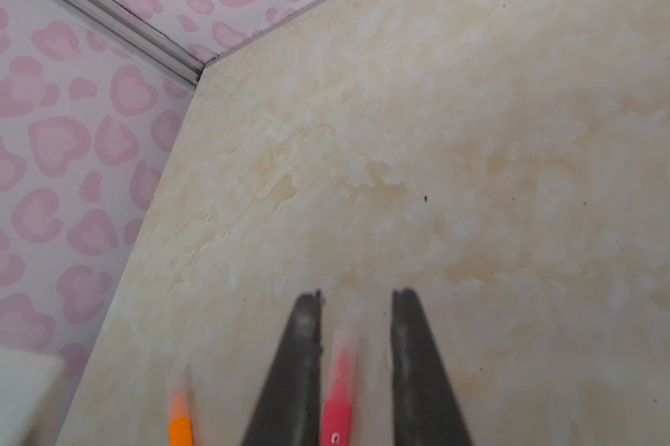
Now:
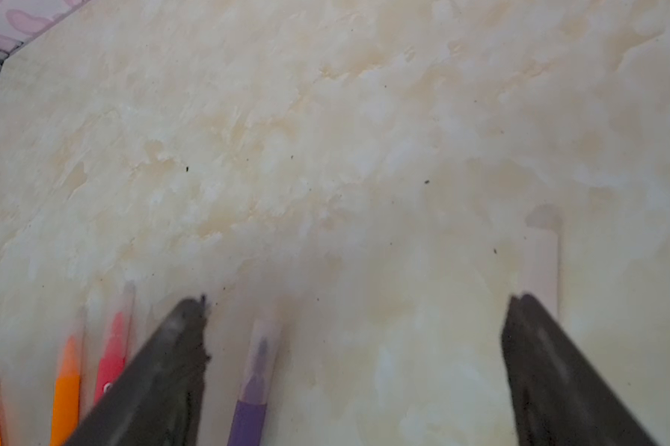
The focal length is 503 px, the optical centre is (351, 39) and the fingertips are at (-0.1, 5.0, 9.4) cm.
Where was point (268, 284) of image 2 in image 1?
[563, 361]
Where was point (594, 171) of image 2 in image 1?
out of view
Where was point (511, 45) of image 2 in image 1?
out of view
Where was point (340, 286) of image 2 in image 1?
out of view
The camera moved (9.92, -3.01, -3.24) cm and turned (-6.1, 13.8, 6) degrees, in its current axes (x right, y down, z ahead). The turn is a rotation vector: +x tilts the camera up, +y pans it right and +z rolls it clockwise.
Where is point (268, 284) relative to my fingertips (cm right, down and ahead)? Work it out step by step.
Same point in image 1: (563, 361)
Lens distortion: small
With the camera's turn undone = (563, 361) rotated by (6.1, -13.8, -6) degrees = (449, 256)
Disparity in x = 449 - 268 = 181 px
Pixels from centre = 449 - 351 = 98 px
Depth = (focal length * move right - pixels from centre * move ahead) / disparity = (503 * 9.92 - 98 * (-3.24)) / 181 = (4989.76 - (-317.52)) / 181 = 5307.28 / 181 = 29.3 cm
Right of the camera: about -4.8 cm
Down from the camera: about 13.4 cm
From the fingertips = (right, down, depth) - fingertips = (-4.8, 13.4, 29.3) - (-0.1, 5.0, 9.4) = (-4.7, 8.4, 19.9) cm
Is that point where the fingertips would close? no
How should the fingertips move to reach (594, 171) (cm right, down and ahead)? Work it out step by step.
Same point in image 1: out of view, so can't triangulate
Depth: about 21.7 cm
Right of the camera: about 10.5 cm
Down from the camera: about 5.3 cm
From the fingertips = (right, down, depth) - fingertips = (10.5, 5.3, 21.7) - (-0.1, 5.0, 9.4) = (10.6, 0.3, 12.3) cm
Is that point where the fingertips would close? no
